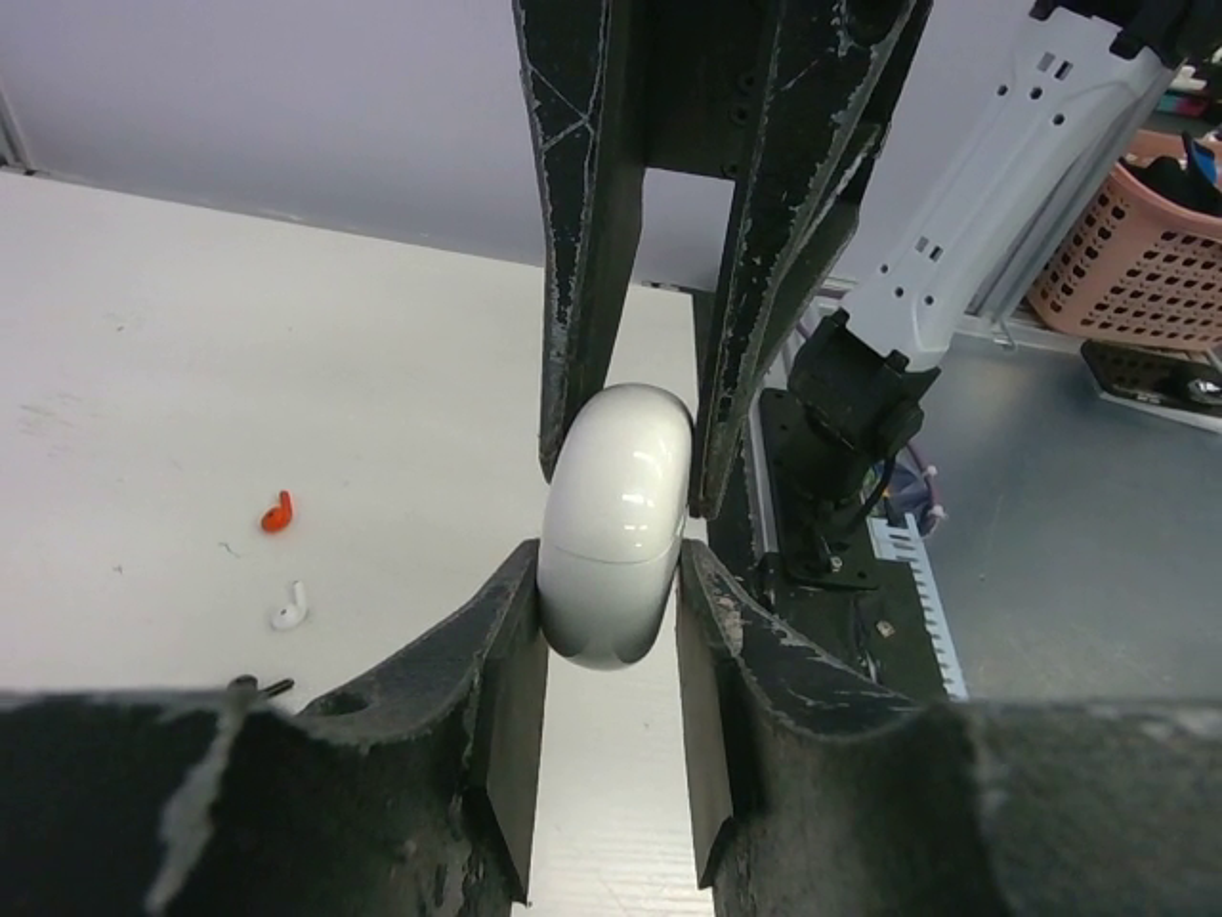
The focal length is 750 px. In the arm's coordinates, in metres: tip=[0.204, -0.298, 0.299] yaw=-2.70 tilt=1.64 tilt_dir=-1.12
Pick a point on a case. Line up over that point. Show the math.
Case: pixel (615, 526)
Spot straight below the gripper: (610, 553)
Offset right in the picture: about -0.005 m
Offset up in the picture: about -0.022 m (measured parallel to the ground, though from here the point appears above the landing spot)
Picture right, in the arm's axes = (cos(yaw), sin(yaw)) = (cos(-2.70), sin(-2.70)) = (-0.904, -0.427)
Picture up, in the arm's axes = (-sin(yaw), cos(yaw)) = (0.427, -0.904)
Move = offset right * picture right + offset up * picture up = -0.005 * (-0.904, -0.427) + (-0.022) * (0.427, -0.904) = (-0.005, 0.022) m
New position = tip + move = (0.204, -0.298) + (-0.005, 0.022) = (0.199, -0.276) m
Distance to move = sqrt((-0.005)^2 + 0.022^2) = 0.023 m
Lined up before the move (within 0.02 m)? 0.023 >= 0.02, so no
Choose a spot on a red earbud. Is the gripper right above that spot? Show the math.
Red earbud: pixel (277, 509)
Spot straight below the gripper: (610, 553)
Offset right in the picture: about -0.176 m
Offset up in the picture: about 0.214 m
Picture right, in the arm's axes = (cos(yaw), sin(yaw)) = (cos(-2.70), sin(-2.70)) = (-0.904, -0.427)
Picture up, in the arm's axes = (-sin(yaw), cos(yaw)) = (0.427, -0.904)
Move = offset right * picture right + offset up * picture up = -0.176 * (-0.904, -0.427) + 0.214 * (0.427, -0.904) = (0.250, -0.118) m
New position = tip + move = (0.204, -0.298) + (0.250, -0.118) = (0.454, -0.416) m
Distance to move = sqrt(0.250^2 + (-0.118)^2) = 0.276 m
Lined up (within 0.02 m)? 0.276 >= 0.02, so no
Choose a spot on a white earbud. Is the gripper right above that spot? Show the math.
White earbud: pixel (289, 606)
Spot straight below the gripper: (610, 553)
Offset right in the picture: about -0.151 m
Offset up in the picture: about 0.148 m (measured parallel to the ground, though from here the point appears below the landing spot)
Picture right, in the arm's axes = (cos(yaw), sin(yaw)) = (cos(-2.70), sin(-2.70)) = (-0.904, -0.427)
Picture up, in the arm's axes = (-sin(yaw), cos(yaw)) = (0.427, -0.904)
Move = offset right * picture right + offset up * picture up = -0.151 * (-0.904, -0.427) + 0.148 * (0.427, -0.904) = (0.200, -0.069) m
New position = tip + move = (0.204, -0.298) + (0.200, -0.069) = (0.404, -0.367) m
Distance to move = sqrt(0.200^2 + (-0.069)^2) = 0.212 m
Lined up (within 0.02 m)? 0.212 >= 0.02, so no
